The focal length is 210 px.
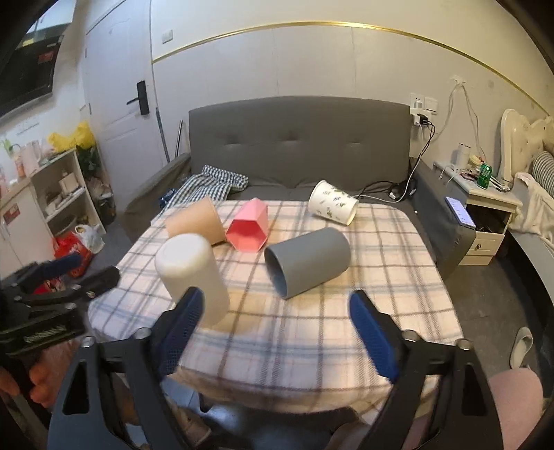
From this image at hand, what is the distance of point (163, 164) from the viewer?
4.236 feet

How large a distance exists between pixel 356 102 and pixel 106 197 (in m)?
2.12

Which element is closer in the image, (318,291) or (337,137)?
(318,291)

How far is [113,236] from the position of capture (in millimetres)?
1372

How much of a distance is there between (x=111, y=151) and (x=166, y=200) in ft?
3.64

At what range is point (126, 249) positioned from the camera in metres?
1.22

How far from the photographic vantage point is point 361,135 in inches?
33.07

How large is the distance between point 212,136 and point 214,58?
1.541ft

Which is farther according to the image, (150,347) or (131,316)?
(131,316)

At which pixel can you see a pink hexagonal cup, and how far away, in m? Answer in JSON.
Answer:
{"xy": [249, 230], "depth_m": 0.352}

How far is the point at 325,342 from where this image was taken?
0.704 ft

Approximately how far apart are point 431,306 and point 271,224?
31.9cm

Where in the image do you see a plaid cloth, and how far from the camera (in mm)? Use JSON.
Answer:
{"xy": [311, 332], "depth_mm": 228}

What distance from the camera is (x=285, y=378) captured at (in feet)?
0.60

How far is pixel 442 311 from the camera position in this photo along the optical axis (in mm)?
215

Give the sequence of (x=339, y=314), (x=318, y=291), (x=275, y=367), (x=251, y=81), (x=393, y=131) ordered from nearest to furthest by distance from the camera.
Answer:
1. (x=275, y=367)
2. (x=339, y=314)
3. (x=318, y=291)
4. (x=393, y=131)
5. (x=251, y=81)

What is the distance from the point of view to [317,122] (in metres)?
0.86

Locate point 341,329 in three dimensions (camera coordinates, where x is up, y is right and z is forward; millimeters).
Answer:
(-114, 77, 226)

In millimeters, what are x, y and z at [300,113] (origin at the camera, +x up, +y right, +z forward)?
(544, 106, 862)
